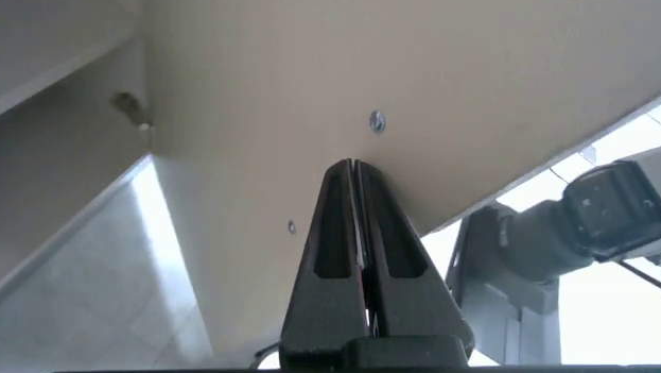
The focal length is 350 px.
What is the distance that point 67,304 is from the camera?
59.2 centimetres

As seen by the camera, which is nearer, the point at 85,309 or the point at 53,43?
the point at 53,43

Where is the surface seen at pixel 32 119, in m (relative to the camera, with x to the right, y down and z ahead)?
(-0.506, -0.114, 0.576)

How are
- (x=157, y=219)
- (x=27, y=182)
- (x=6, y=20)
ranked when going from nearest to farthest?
(x=6, y=20) < (x=27, y=182) < (x=157, y=219)

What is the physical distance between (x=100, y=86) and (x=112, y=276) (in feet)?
1.132

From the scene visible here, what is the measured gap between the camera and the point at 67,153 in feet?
1.892

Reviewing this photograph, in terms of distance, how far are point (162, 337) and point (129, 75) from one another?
0.460m

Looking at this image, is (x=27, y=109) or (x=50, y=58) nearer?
(x=50, y=58)

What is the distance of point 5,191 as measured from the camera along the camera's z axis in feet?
1.693

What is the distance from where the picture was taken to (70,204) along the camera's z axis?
1.791 feet

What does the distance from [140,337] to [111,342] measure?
45 millimetres

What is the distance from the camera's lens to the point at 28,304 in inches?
22.41

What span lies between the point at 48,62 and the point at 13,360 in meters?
0.486

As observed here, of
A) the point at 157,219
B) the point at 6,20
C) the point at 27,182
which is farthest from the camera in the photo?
the point at 157,219

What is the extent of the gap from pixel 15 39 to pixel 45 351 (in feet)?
1.602

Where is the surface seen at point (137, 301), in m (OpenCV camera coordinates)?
(-0.363, 0.216, 0.638)

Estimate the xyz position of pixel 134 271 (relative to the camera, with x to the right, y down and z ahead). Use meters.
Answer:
(-0.380, 0.165, 0.659)

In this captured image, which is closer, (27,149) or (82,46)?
(82,46)

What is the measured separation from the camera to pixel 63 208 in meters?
0.538

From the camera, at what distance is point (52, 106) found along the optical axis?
593 millimetres

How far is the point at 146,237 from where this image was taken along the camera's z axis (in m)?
0.697

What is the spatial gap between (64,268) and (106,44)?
435mm

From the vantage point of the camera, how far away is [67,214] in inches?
21.17
